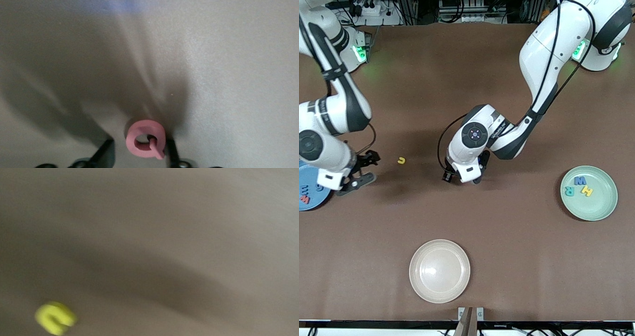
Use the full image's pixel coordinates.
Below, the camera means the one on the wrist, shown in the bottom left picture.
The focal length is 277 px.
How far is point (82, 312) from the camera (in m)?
0.234
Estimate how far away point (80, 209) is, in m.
0.211
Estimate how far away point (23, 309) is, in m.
0.238
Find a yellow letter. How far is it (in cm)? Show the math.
Pixel: (56, 318)
Endpoints: (42, 305), (67, 329)
Size in pixels = √((67 - 42)² + (329 - 305)²) = 35 px
Actual size ≈ 2.9 cm
Distance = focal length · actual size / size in pixels = 277 · 2.9 / 35 = 23.0 cm
